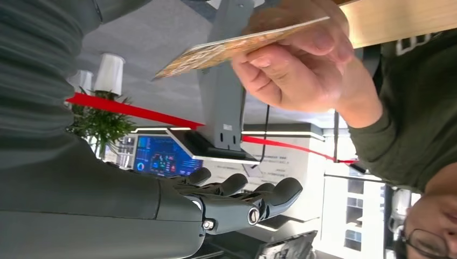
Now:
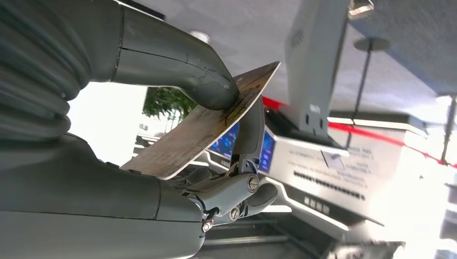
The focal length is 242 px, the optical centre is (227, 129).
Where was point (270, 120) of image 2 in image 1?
[189, 140]
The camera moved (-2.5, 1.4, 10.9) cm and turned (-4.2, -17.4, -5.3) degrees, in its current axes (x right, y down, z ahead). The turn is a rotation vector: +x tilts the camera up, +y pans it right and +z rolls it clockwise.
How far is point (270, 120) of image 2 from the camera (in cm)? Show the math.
In image 1: (189, 140)
Lens distortion: small
With the camera's turn undone = (189, 140) rotated by (4.2, 17.4, 5.3) degrees = (263, 122)
Parallax in x = 263 - 270 = -7 px, too small to triangulate
Depth: about 140.1 cm
